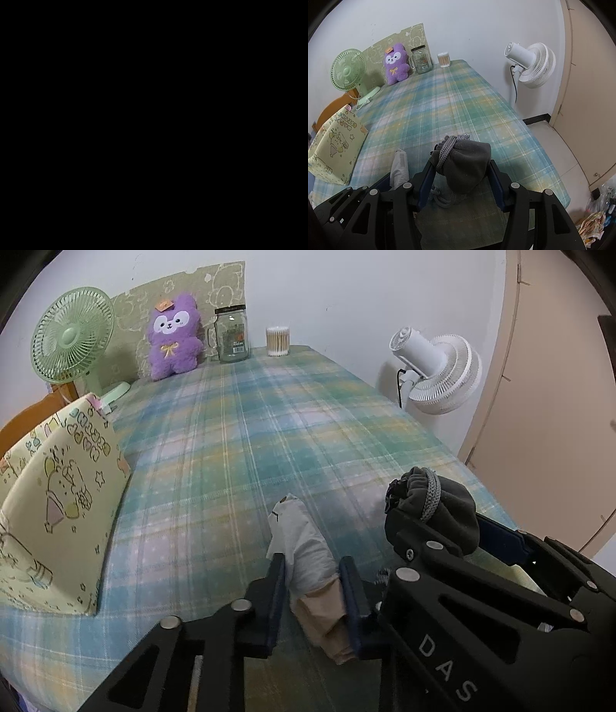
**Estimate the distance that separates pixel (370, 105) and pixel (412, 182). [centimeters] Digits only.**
48.4

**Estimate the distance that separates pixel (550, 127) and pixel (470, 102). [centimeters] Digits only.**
122.1

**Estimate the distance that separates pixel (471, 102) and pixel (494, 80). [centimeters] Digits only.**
58.9

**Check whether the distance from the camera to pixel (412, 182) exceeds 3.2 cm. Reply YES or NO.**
YES

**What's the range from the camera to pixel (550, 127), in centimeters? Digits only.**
100.8

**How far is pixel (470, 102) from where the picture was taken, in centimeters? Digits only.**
23.6

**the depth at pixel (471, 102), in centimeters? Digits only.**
23.5

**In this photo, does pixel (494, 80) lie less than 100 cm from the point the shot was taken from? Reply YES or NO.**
YES

